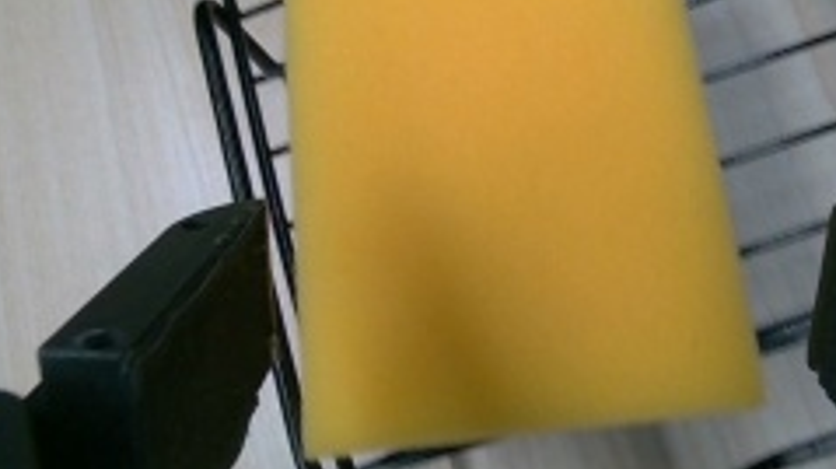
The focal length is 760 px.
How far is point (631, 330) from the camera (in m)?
0.112
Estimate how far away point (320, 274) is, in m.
0.122
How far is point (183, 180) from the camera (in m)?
0.206
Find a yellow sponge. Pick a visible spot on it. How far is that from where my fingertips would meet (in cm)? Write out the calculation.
Where the fingertips would meet: at (527, 232), depth ≈ 11.2 cm
Yellow sponge: at (505, 110), depth ≈ 12.4 cm
Ahead = object depth − fingertip depth = 12.4 − 11.2 = 1.2 cm
Right of the fingertips ≈ -0.3 cm
Down from the fingertips ≈ -1.9 cm
Distance = √(ahead² + right² + down²) = √(1.2² + (-0.3)² + (-1.9)²) = 2.3 cm
